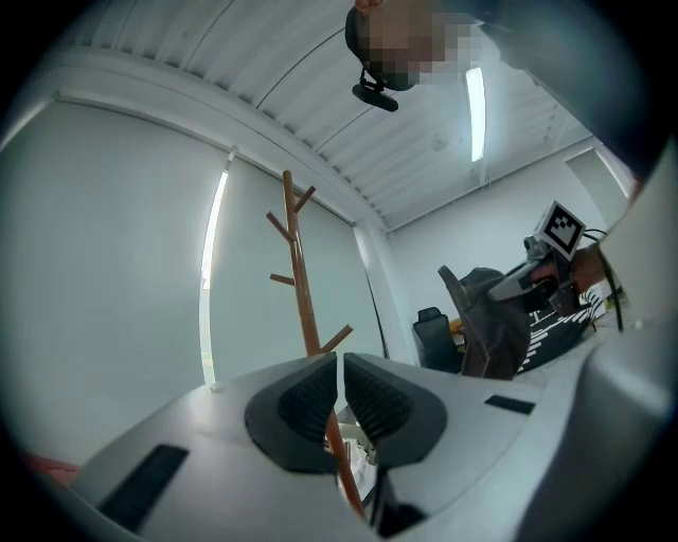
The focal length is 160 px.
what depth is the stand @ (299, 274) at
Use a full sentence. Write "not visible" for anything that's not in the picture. The stand @ (299, 274) lies at roughly 0.37 m from the camera.
